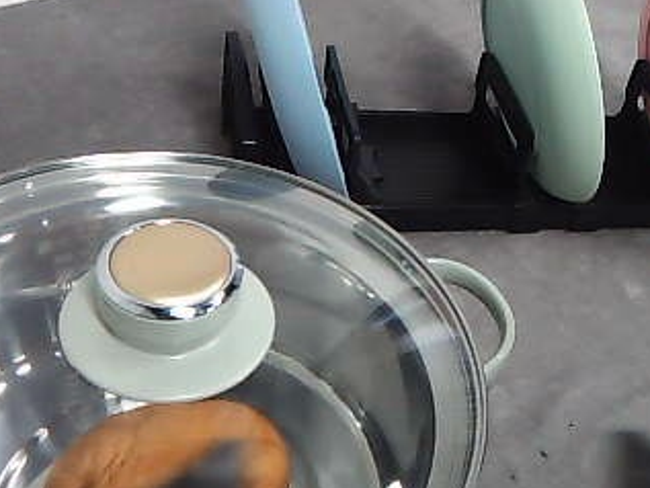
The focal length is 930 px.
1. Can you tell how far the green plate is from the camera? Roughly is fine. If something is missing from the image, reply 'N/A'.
around 21 inches
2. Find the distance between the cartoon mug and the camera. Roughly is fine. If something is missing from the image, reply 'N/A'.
N/A
